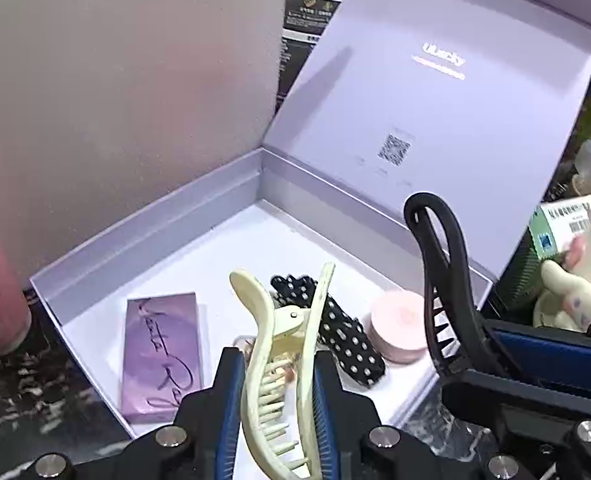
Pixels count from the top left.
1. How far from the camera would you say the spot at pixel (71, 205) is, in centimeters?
It's roughly 26.3cm from the lens.
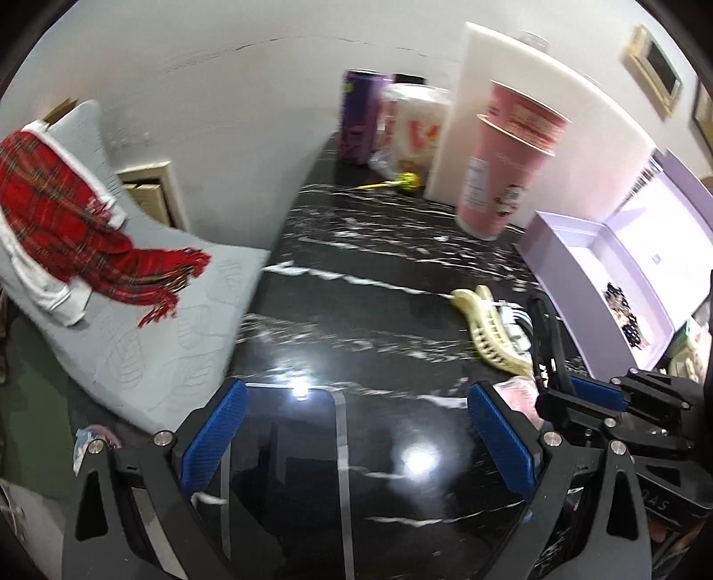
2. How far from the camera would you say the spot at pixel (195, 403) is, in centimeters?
It's roughly 40.0cm from the lens.
